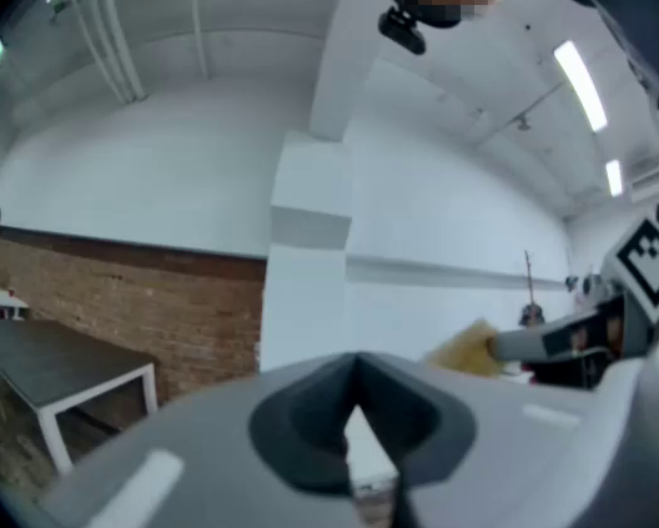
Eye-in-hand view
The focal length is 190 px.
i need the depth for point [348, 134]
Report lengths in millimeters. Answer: roughly 1225 mm
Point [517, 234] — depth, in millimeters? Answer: roughly 1475 mm
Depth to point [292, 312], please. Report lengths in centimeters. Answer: roughly 90.6 cm
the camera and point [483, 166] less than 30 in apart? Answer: no
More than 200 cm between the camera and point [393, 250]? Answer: no
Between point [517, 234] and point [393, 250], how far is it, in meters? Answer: roughly 1.722 m
